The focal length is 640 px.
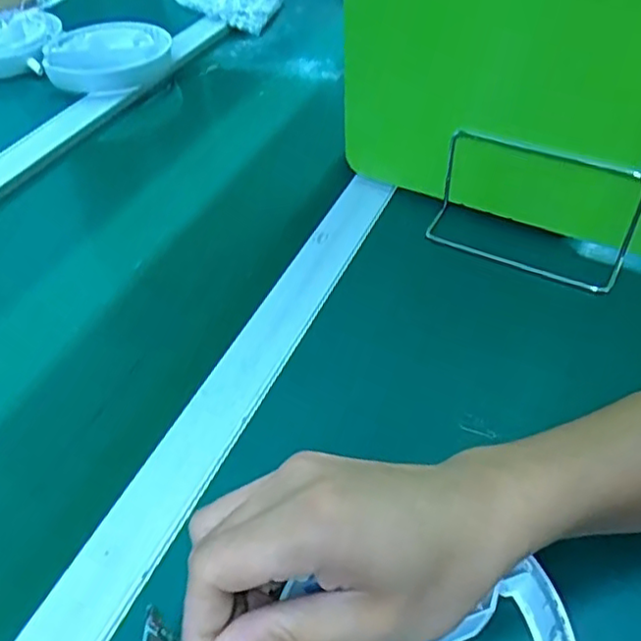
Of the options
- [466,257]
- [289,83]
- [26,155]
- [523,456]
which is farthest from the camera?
[289,83]

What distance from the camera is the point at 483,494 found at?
0.261 meters

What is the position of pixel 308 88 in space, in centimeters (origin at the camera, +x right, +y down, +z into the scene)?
(-2.0, -38.8, 105.8)

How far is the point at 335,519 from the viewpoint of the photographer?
223 millimetres

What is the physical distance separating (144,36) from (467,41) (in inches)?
20.01

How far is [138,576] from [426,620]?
16.8 centimetres

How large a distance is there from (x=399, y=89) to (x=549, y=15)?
0.212 metres

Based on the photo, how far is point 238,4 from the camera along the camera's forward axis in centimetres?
87.7

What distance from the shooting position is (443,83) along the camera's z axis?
1.597 feet

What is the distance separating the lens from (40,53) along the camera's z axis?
0.763m

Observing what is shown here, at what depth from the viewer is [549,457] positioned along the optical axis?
28.6 cm

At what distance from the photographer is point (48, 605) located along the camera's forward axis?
12.89 inches

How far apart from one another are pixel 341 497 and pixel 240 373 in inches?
8.34

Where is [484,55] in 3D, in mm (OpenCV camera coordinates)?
(109, -176, 419)

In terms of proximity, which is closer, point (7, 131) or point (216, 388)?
point (216, 388)

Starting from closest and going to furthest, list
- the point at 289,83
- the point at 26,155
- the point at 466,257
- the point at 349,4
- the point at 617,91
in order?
the point at 617,91
the point at 349,4
the point at 466,257
the point at 26,155
the point at 289,83

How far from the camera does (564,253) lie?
1.678ft

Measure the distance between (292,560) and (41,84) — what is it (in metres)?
0.763

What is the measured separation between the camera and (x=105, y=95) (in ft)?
2.425

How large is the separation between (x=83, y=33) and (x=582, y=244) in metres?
0.654

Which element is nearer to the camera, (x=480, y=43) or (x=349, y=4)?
(x=480, y=43)

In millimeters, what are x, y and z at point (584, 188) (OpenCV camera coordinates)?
(199, -99, 478)

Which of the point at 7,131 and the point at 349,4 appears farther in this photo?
the point at 7,131
